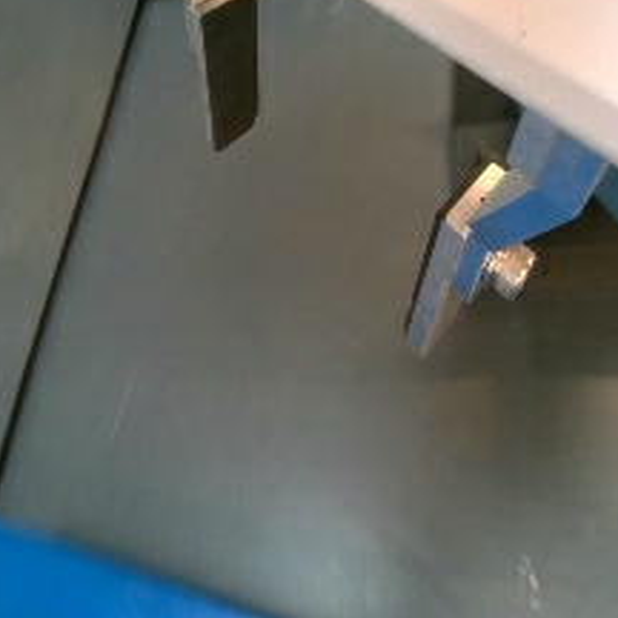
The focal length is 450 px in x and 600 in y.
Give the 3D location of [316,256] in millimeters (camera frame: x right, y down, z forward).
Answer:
(4, -23, 259)

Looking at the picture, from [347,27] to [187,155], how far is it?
137 millimetres

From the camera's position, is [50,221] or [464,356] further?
[50,221]

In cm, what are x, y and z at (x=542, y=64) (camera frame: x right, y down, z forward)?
(3.3, -2.6, 6.4)

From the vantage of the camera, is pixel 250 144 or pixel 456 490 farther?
pixel 250 144

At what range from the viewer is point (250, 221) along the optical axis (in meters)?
0.278

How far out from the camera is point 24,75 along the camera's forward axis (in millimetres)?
301

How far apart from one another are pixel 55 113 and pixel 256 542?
265 millimetres

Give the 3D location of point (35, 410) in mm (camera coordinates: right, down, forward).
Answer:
(-162, 45, 257)

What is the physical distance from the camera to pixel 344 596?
193 millimetres

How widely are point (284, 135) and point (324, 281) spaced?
0.093 meters

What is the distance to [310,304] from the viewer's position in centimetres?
24.8

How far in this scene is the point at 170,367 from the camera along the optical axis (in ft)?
0.821

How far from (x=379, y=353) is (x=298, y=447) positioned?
0.054 meters

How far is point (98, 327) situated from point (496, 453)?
8.92 inches

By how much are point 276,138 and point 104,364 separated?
154mm

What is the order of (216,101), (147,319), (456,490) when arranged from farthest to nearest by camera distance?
1. (147,319)
2. (456,490)
3. (216,101)

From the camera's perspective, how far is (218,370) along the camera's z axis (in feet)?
0.799

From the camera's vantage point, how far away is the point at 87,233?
30.2 centimetres

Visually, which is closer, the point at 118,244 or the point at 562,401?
the point at 562,401

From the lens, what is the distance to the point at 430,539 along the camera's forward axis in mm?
195

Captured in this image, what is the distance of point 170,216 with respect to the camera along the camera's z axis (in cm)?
29.2

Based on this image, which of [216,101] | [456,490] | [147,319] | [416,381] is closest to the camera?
[216,101]
